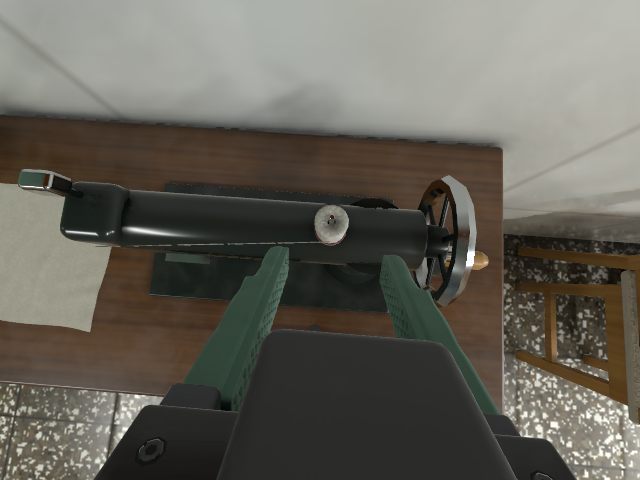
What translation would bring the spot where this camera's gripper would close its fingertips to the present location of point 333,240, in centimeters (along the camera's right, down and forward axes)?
(0.2, -1.3, 6.4)

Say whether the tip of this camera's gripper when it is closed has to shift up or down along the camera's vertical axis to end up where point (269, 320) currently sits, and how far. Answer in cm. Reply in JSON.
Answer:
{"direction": "down", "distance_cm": 1.9}

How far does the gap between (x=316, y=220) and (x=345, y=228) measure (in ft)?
0.074

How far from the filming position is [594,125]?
0.414m

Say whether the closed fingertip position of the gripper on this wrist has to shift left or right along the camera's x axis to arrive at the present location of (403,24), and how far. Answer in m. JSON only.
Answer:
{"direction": "right", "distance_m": 0.070}

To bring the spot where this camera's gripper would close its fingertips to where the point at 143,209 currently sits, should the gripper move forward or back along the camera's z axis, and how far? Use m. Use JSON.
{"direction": "forward", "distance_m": 0.091}

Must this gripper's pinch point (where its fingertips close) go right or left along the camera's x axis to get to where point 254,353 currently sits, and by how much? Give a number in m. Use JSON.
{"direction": "left", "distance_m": 0.029}

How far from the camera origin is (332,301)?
0.444m

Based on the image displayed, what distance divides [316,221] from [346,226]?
2.3cm

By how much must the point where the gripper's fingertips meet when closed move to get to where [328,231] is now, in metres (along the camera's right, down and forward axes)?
(-0.002, -0.020, 0.049)

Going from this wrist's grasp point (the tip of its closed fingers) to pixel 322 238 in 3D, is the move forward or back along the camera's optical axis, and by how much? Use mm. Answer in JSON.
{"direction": "forward", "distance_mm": 65}

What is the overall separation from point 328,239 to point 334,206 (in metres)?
0.026

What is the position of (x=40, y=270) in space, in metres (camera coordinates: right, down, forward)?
(-0.442, 0.048, 0.461)

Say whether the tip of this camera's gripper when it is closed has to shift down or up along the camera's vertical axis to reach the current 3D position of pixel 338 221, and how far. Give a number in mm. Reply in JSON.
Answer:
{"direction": "up", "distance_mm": 28}

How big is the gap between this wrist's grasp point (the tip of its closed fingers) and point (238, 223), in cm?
12.2

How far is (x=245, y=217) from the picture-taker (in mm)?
257

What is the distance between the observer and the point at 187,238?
260 millimetres

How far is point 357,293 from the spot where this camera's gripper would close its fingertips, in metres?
0.289

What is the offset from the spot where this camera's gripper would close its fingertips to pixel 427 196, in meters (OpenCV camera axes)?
(0.102, -0.058, 0.132)

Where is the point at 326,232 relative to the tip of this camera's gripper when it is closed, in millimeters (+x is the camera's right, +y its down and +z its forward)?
(-4, -19, 49)
